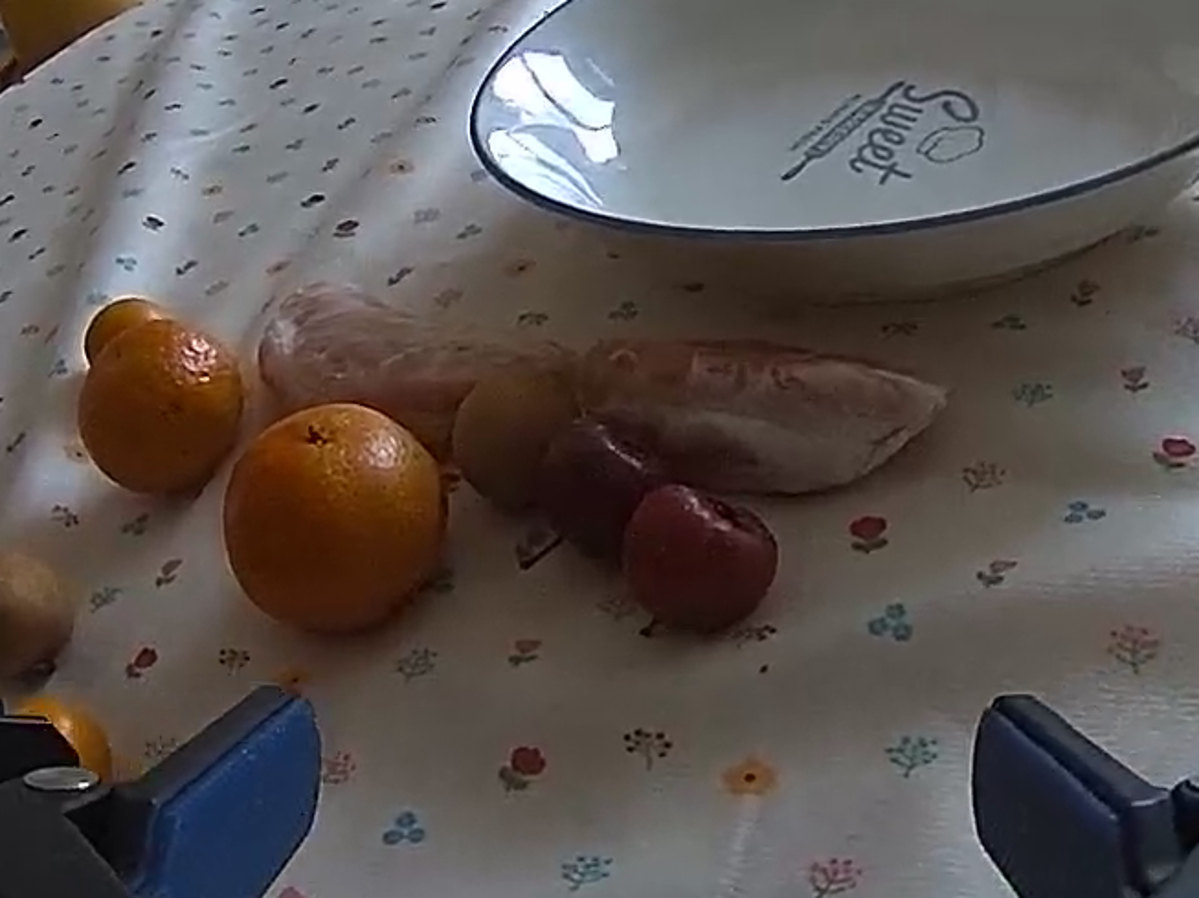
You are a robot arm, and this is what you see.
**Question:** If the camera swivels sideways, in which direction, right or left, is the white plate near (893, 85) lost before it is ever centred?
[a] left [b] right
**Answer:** [a] left

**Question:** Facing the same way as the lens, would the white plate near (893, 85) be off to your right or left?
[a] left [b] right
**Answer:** [b] right

